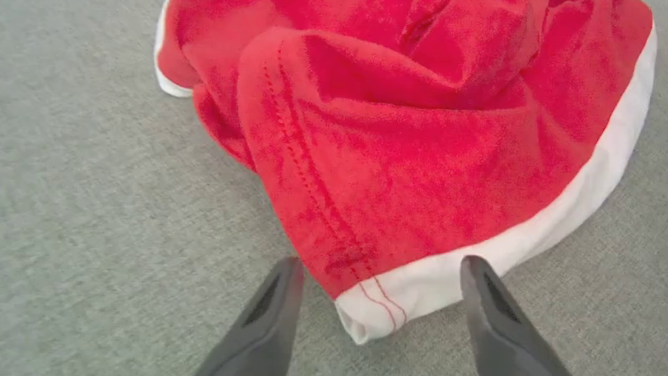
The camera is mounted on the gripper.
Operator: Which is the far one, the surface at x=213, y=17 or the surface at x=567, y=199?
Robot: surface at x=213, y=17
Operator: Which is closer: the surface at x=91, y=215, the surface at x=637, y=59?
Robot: surface at x=91, y=215
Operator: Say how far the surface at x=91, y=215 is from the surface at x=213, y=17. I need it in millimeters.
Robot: 87
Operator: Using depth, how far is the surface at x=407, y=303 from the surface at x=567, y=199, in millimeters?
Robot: 78
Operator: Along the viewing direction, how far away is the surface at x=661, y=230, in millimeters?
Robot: 164
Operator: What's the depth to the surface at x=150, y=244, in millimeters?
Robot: 138
